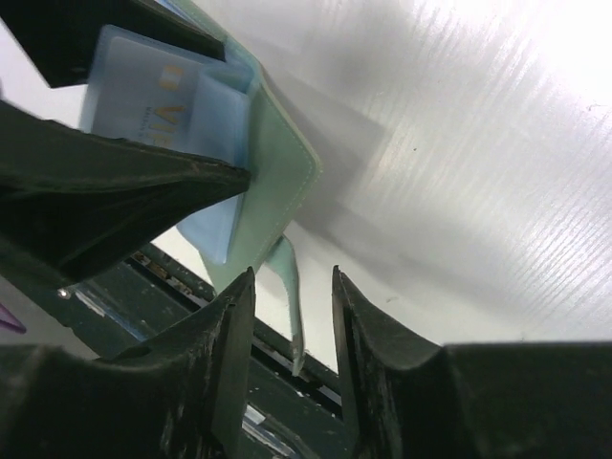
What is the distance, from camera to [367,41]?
0.16 metres

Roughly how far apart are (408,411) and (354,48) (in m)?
0.15

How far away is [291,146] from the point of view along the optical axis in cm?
15.3

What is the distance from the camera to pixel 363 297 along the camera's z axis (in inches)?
4.49

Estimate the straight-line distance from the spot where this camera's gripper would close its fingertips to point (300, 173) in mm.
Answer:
43

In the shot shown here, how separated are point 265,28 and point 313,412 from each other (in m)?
0.24

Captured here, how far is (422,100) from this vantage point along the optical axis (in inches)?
6.29

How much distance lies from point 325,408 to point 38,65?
0.803 ft

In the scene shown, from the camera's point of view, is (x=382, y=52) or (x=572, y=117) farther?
(x=382, y=52)

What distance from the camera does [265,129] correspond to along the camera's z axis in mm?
160

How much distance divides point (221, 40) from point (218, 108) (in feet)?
0.13

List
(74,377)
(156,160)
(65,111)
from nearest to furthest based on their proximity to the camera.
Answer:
(74,377) → (156,160) → (65,111)

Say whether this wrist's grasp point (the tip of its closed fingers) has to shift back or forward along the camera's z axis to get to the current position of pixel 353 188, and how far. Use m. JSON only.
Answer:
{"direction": "forward", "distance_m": 0.037}

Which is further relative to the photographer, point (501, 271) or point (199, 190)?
point (501, 271)

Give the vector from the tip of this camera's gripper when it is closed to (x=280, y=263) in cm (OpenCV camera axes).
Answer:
(-0.7, -0.5, 2.4)

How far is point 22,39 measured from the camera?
0.455ft

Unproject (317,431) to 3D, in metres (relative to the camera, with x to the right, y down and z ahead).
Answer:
(0.007, 0.140, 0.261)

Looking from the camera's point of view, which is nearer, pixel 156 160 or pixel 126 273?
pixel 156 160

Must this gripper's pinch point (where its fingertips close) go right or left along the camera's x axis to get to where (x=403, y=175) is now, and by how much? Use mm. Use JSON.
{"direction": "right", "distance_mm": 50}

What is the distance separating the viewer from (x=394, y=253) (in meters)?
0.19

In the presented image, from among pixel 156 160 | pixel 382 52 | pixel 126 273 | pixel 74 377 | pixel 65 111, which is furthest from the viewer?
pixel 126 273

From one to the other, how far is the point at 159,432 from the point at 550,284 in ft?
0.54

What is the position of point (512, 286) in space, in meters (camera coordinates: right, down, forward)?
(0.093, 0.025, 0.170)

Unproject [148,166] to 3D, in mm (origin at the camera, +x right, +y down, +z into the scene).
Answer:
(-49, -20, 115)

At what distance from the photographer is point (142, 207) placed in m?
0.13

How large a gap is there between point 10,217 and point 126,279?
21.8cm

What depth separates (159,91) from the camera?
166 mm
